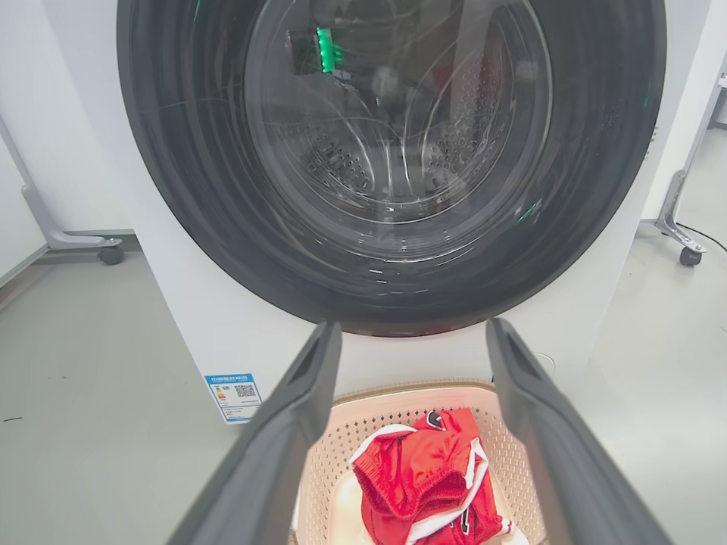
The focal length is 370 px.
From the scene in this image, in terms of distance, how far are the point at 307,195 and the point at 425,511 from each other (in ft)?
1.261

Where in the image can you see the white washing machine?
(188,318)

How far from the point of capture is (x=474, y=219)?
44.1 cm

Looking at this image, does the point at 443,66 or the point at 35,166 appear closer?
the point at 443,66

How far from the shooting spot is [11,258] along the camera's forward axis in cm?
102.5

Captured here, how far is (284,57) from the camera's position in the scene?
38.3 cm

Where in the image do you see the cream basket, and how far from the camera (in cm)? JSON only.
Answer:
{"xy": [370, 412], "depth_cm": 49.7}

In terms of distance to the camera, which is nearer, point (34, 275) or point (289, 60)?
point (289, 60)

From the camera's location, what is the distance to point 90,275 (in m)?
1.044

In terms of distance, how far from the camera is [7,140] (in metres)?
0.983

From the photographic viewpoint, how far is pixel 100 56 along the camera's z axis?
0.360 metres

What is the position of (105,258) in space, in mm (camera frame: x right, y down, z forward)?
(-698, -37, 1080)

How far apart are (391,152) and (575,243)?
0.234m

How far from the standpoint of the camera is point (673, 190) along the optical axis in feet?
3.357

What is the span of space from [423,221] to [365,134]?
0.122 m

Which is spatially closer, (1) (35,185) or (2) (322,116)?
(2) (322,116)

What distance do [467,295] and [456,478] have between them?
20.9 centimetres

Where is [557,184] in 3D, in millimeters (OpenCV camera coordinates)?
(208, -95, 379)

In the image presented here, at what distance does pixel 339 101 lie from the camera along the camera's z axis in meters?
0.408
